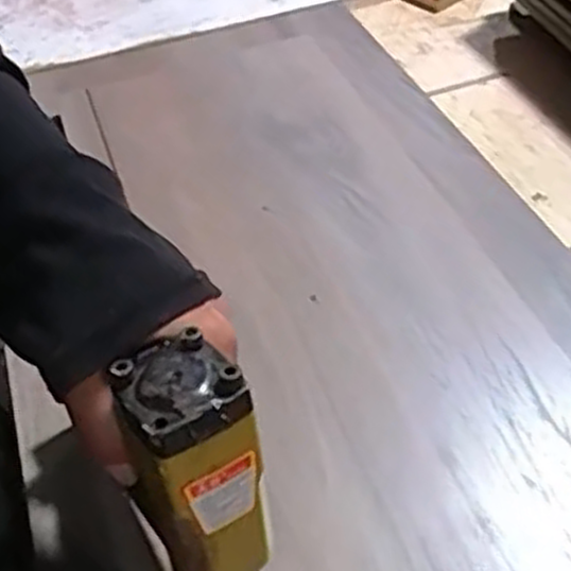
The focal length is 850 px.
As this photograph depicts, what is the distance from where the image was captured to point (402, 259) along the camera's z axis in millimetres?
552

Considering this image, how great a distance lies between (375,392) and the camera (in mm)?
478

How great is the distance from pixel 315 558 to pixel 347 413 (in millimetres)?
88

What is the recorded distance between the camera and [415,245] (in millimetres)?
559

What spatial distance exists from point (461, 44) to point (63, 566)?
565 millimetres

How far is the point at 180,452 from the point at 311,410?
0.196 meters

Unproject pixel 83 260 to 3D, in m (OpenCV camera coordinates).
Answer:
(-0.076, -0.009, 0.317)

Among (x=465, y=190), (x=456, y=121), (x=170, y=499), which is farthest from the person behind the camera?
(x=456, y=121)

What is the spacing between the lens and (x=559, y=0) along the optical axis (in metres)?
0.701

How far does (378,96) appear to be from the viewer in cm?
70.2

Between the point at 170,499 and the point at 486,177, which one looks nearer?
the point at 170,499

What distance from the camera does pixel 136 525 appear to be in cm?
44.6

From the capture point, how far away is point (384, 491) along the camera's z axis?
1.410 feet

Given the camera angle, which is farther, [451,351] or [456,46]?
[456,46]

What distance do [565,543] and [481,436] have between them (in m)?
0.070

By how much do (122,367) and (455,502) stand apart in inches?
8.11

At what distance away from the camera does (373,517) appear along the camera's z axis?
0.420 meters

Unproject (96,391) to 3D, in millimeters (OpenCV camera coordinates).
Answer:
(-69, 39, 311)

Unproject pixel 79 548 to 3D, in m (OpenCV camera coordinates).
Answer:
(-0.108, 0.137, 0.444)

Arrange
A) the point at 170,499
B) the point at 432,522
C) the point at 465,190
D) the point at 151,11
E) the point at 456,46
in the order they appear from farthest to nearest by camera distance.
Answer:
1. the point at 151,11
2. the point at 456,46
3. the point at 465,190
4. the point at 432,522
5. the point at 170,499

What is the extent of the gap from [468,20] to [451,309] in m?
0.398

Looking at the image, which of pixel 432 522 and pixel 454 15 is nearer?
pixel 432 522

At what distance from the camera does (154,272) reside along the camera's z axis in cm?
32.6
